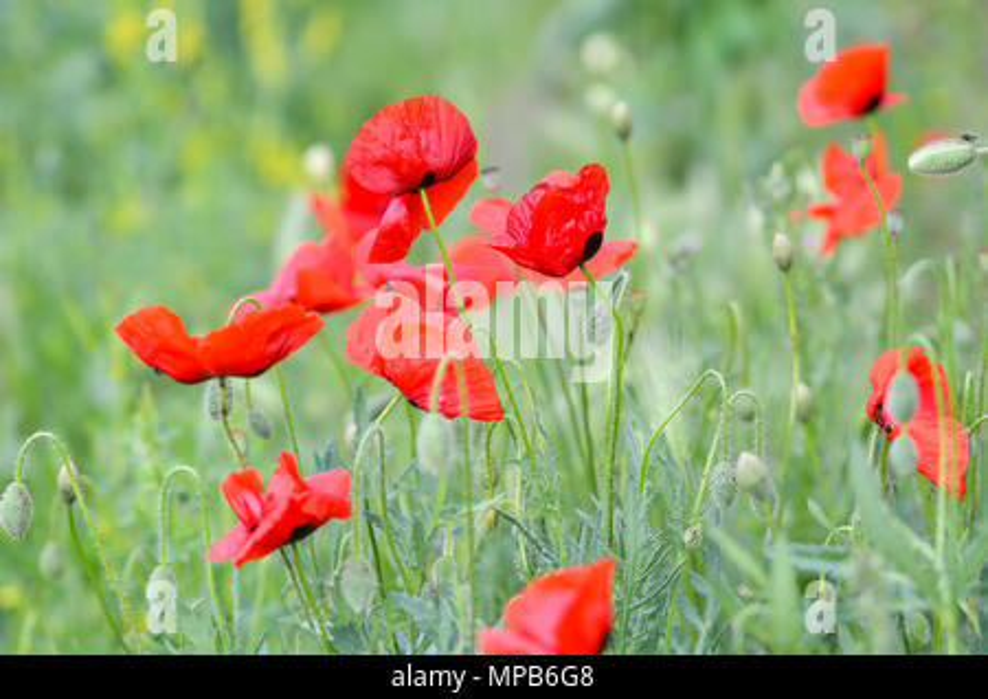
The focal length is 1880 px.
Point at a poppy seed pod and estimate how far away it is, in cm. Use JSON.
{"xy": [942, 157], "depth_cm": 61.4}
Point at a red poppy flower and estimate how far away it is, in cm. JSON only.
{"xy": [220, 344], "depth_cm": 60.4}
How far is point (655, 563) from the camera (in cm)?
62.2
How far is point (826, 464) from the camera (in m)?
0.804
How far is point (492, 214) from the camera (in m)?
0.661
